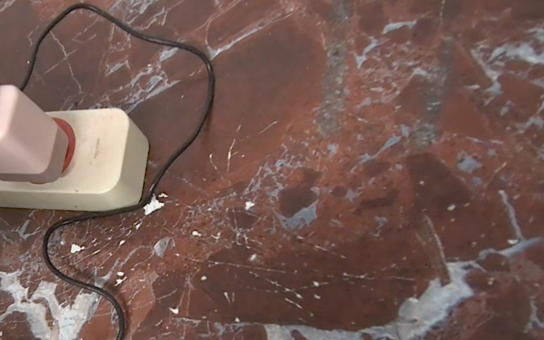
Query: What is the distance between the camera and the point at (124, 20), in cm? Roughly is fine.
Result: Close to 28 cm.
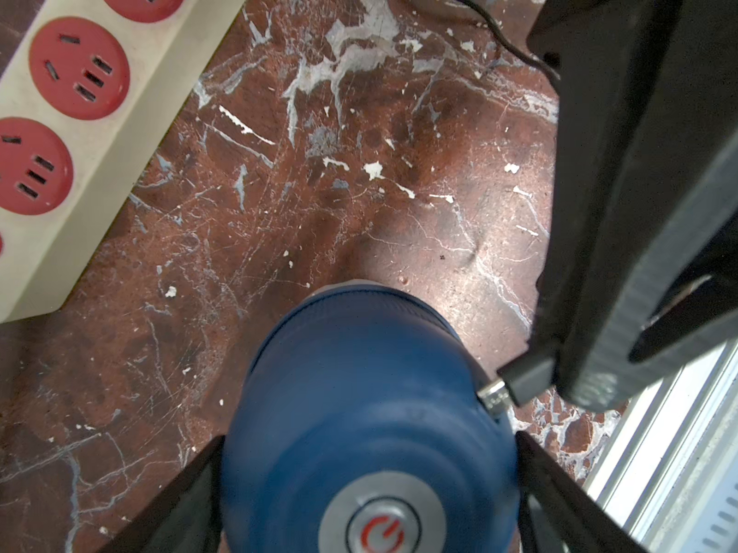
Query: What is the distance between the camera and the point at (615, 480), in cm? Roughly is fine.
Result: Close to 22 cm.
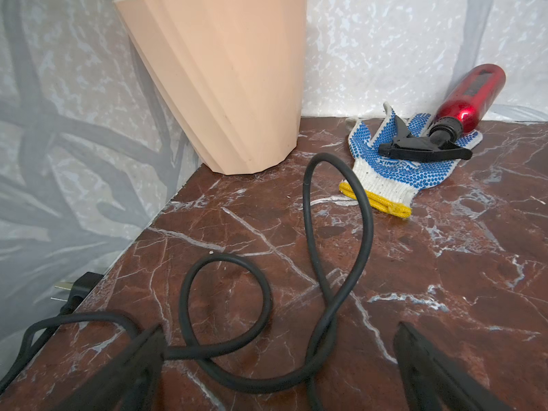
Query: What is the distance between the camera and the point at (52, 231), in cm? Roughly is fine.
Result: Close to 24 cm.
